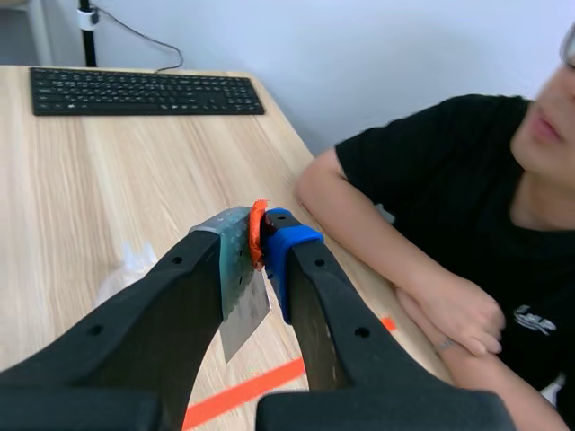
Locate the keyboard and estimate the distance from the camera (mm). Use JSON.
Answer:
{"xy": [143, 89], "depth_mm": 657}

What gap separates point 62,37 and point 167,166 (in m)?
0.643

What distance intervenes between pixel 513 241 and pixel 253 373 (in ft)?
1.196

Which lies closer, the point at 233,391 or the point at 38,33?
the point at 233,391

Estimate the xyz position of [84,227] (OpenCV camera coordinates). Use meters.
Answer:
(-0.278, 0.018, 0.462)

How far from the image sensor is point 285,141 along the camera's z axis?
0.712 metres

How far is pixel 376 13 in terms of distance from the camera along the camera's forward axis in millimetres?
681

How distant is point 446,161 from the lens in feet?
1.592

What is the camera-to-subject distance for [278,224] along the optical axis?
11.2 centimetres

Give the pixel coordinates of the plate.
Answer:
(241, 305)

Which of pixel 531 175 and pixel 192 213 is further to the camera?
pixel 192 213

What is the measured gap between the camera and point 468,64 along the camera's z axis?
0.683 meters

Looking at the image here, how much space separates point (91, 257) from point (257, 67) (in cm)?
58.1

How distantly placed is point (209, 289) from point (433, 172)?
463 millimetres

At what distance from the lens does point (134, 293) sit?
0.074 metres

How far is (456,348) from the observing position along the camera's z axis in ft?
1.521

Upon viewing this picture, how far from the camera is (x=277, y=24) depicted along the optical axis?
2.458 feet

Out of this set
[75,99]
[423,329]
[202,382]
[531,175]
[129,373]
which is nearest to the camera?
[129,373]

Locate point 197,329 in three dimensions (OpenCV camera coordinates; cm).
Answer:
(-2.6, 3.1, 9.3)
